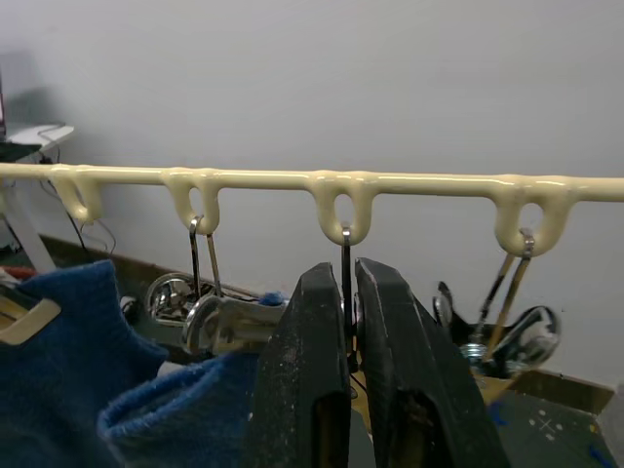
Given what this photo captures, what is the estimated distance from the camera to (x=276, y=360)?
67 mm

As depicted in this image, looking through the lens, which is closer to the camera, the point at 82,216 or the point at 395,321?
the point at 395,321

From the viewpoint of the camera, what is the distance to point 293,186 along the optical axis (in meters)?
0.128

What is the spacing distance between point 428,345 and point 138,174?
0.418ft

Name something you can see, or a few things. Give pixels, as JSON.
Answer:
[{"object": "clip wire", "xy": [344, 255]}]

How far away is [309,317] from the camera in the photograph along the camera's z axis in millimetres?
74

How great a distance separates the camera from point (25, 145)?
0.887 m

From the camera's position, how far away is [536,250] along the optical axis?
12.3cm

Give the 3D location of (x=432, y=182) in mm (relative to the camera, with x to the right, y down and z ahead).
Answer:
(37, -15, 117)

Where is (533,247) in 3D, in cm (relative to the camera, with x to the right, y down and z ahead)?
(7.1, 0.5, 12.2)

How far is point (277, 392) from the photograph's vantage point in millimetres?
61

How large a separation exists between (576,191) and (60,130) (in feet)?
3.656

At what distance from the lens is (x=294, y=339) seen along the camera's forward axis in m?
0.069

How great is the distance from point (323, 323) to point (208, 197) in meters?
0.083

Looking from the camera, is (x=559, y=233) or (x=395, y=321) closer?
(x=395, y=321)

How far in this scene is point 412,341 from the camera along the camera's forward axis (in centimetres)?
6.7

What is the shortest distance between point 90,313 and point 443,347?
5.75 inches
